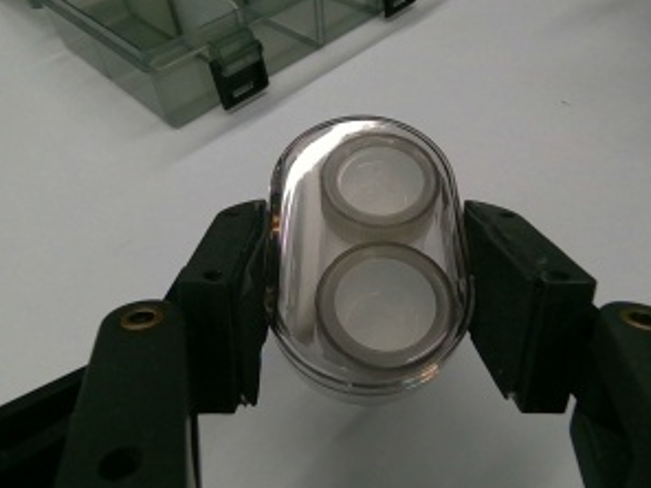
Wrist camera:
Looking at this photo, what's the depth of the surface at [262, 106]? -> 23.5 centimeters
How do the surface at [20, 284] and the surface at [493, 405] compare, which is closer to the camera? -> the surface at [493, 405]
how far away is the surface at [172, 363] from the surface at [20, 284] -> 14.7 centimeters
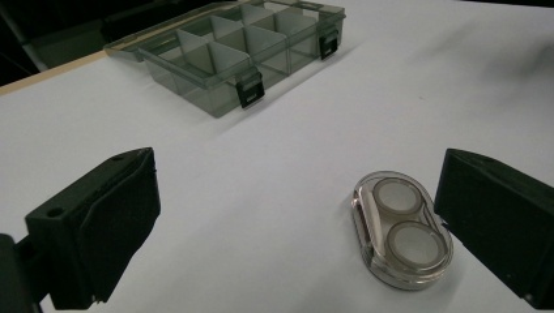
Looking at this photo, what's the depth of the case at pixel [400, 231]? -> 14.2 centimeters
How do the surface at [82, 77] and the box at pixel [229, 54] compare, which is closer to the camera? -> the box at pixel [229, 54]
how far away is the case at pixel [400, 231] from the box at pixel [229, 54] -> 21.2 centimeters
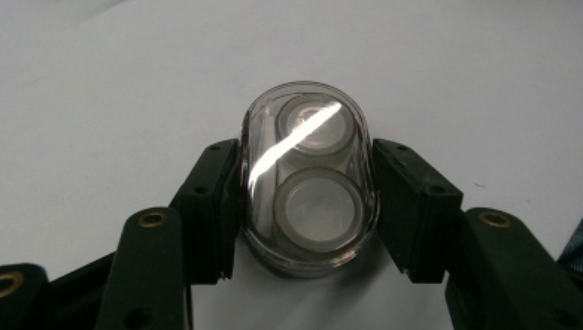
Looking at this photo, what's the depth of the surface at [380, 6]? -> 16.7 centimeters
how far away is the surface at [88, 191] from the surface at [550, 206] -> 15.9 centimeters
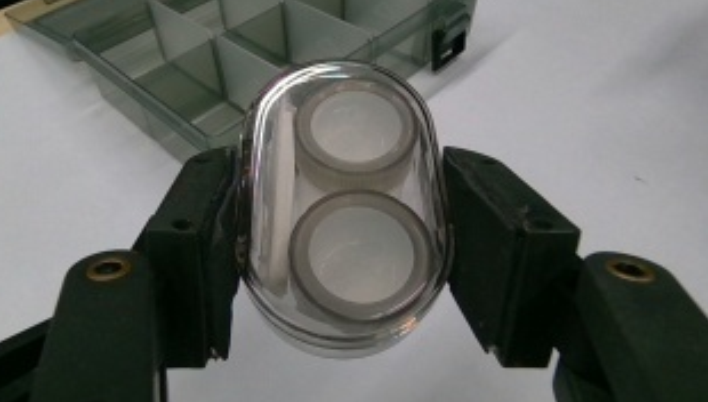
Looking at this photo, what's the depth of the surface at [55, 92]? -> 28.2 centimeters
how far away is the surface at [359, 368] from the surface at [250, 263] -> 9.9 centimeters
